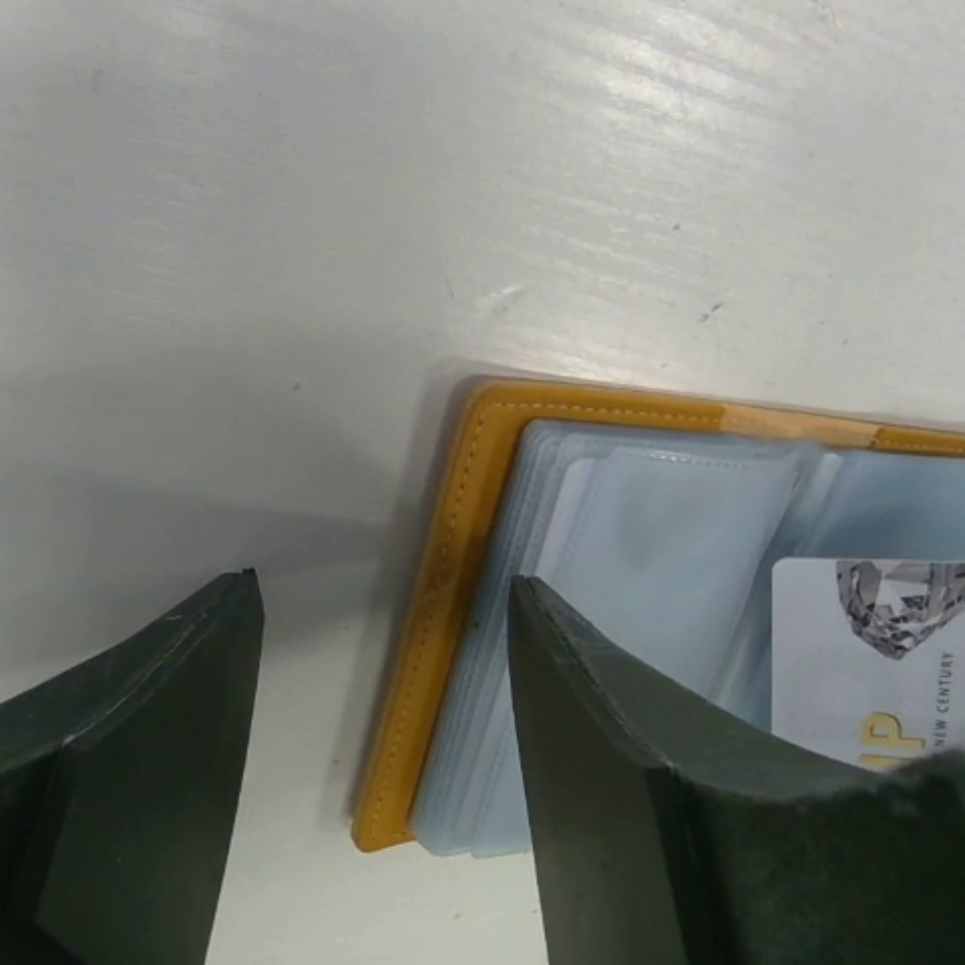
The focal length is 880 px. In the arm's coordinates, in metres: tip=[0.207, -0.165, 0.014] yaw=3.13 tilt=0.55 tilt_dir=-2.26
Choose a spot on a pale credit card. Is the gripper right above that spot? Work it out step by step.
Pale credit card: at (927, 650)
Spot straight below the gripper: (366, 560)
Offset right in the picture ≈ 0.104 m
Offset up in the picture ≈ -0.024 m
Picture right, in the arm's axes = (cos(yaw), sin(yaw)) = (cos(3.13), sin(3.13)) = (-1.000, 0.012)
Picture up, in the arm's axes = (-sin(yaw), cos(yaw)) = (-0.012, -1.000)
Move = offset right * picture right + offset up * picture up = 0.104 * (-1.000, 0.012) + (-0.024) * (-0.012, -1.000) = (-0.104, 0.025) m
New position = tip + move = (0.207, -0.165) + (-0.104, 0.025) = (0.103, -0.140) m
Distance to move = sqrt((-0.104)^2 + 0.025^2) = 0.107 m
Lined up (within 0.02 m)? 0.107 >= 0.02, so no
